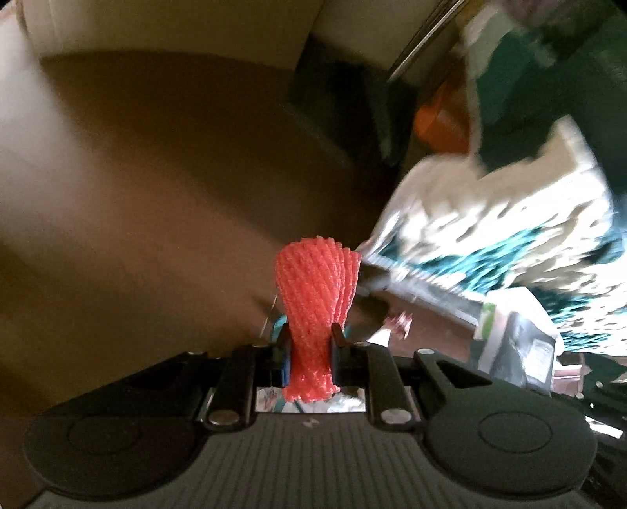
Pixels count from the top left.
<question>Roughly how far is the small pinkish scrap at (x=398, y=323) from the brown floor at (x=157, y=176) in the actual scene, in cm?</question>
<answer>47.8</answer>
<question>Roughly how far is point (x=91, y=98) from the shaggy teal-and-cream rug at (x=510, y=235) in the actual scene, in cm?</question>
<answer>71.9</answer>
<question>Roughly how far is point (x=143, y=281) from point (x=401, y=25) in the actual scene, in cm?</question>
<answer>69.7</answer>
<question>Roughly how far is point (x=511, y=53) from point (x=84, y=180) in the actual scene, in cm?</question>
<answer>64.5</answer>
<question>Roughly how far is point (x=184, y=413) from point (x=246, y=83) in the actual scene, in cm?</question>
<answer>63.0</answer>
